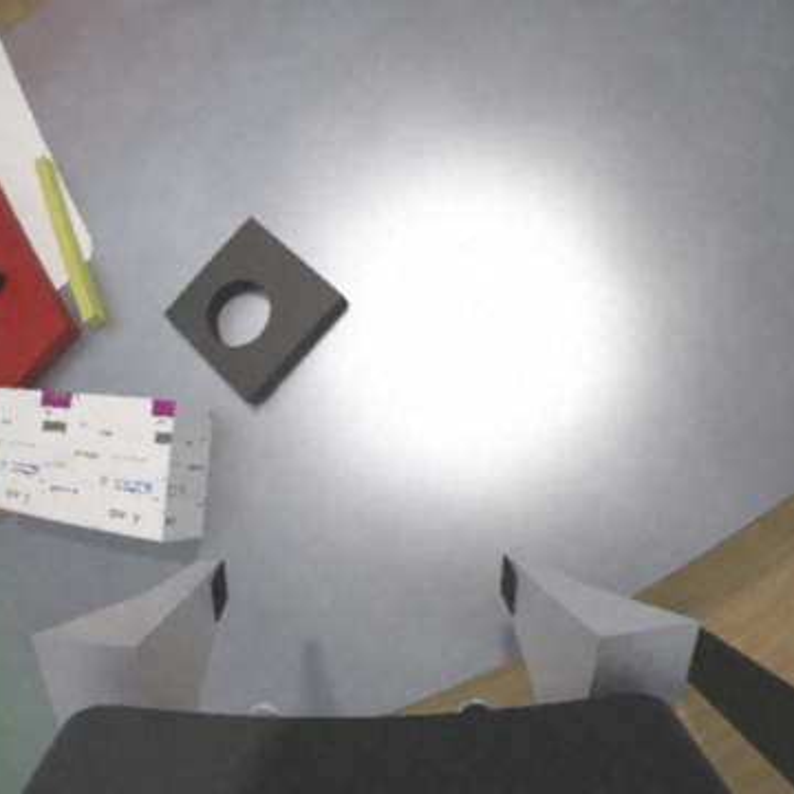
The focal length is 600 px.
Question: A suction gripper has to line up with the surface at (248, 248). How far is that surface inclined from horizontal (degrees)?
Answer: 0°.

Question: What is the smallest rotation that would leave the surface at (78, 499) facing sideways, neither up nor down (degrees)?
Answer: 90°.

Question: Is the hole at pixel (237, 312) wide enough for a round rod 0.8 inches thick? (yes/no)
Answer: Yes.

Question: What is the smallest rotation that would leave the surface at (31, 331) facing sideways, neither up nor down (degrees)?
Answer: 90°.

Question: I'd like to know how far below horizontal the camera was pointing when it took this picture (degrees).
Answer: 78°.

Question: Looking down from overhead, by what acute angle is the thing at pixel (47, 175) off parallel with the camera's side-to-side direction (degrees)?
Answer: 60°.

